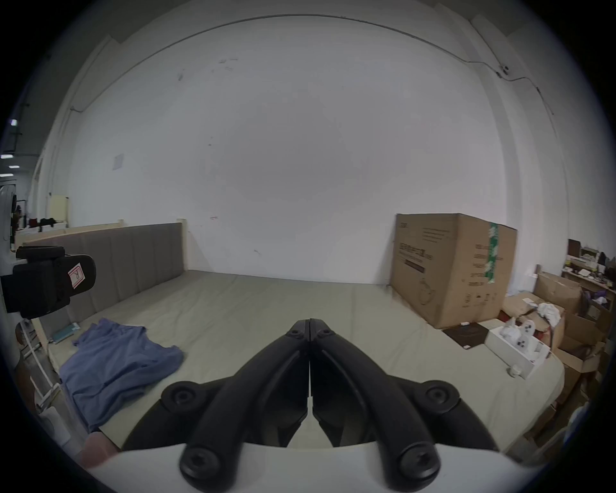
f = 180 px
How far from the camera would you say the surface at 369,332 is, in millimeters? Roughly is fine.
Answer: Roughly 622 millimetres from the viewpoint.
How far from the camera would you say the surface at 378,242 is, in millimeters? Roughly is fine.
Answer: Roughly 1176 millimetres from the viewpoint.
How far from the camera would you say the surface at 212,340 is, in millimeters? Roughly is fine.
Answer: Roughly 499 millimetres from the viewpoint.
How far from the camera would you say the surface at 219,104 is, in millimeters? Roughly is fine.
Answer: Roughly 1022 millimetres from the viewpoint.
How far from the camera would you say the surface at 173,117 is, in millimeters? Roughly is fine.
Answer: Roughly 1026 millimetres from the viewpoint.
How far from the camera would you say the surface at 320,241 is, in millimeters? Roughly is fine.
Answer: Roughly 1181 millimetres from the viewpoint.
